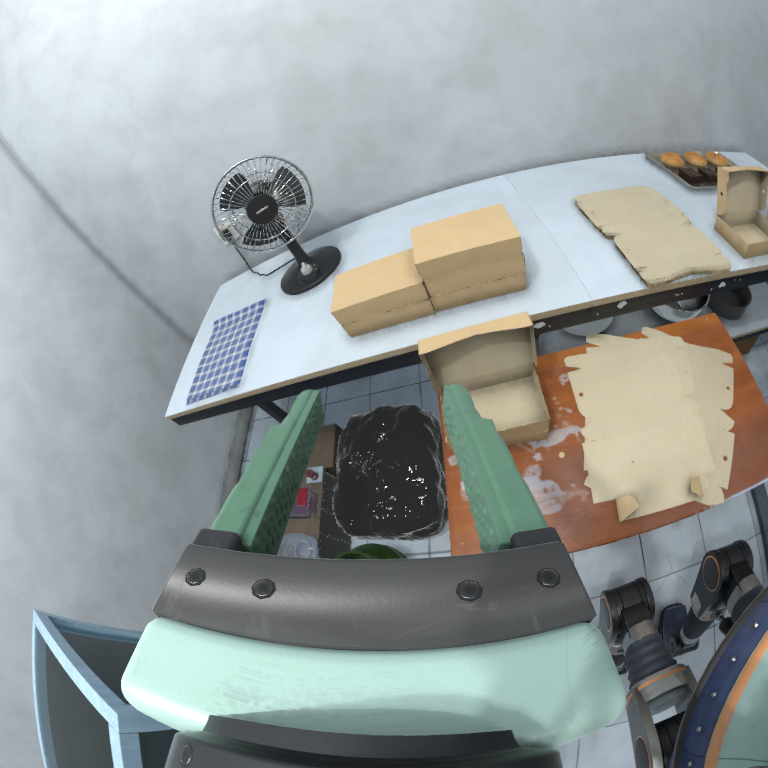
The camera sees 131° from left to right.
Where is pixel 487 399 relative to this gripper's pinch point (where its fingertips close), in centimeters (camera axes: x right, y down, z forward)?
(20.1, 2.1, 46.0)

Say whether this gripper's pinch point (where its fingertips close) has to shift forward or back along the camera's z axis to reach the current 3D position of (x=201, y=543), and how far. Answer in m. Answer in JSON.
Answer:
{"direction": "back", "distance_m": 0.100}

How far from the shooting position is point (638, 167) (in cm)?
67.1

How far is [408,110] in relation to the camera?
2.443 feet

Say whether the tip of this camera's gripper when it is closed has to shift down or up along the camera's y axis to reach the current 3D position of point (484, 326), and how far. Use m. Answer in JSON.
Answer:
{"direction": "up", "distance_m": 0.102}

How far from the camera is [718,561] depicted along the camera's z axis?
1.285 feet

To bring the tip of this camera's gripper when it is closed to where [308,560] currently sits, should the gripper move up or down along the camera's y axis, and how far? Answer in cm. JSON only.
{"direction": "down", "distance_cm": 2.5}

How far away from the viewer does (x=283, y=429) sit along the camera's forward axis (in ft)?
0.417

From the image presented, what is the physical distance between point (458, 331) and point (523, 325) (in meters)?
0.107

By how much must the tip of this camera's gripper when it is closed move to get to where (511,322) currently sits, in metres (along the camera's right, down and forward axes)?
(0.202, -0.106, 0.330)

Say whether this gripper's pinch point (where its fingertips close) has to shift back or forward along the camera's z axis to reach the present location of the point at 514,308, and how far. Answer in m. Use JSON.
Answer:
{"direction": "forward", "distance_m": 0.412}

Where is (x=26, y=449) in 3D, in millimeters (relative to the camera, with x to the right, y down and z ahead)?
(-1217, 223, 655)

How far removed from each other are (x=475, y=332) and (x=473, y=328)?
0.45 inches

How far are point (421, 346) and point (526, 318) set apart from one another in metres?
0.177

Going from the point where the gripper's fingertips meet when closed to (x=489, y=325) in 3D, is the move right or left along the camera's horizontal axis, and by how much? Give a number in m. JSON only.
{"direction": "right", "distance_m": 0.170}

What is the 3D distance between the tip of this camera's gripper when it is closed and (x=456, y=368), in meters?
0.454

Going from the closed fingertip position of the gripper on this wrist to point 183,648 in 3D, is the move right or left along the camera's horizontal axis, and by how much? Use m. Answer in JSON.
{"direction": "left", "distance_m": 0.032}

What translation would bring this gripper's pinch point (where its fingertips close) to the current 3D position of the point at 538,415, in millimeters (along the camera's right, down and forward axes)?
(284, 48, 400)

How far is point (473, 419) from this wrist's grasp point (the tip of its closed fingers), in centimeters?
5.4

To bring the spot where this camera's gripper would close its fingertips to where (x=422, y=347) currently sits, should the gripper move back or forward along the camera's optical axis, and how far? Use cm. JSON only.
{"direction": "forward", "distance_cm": 37.4}
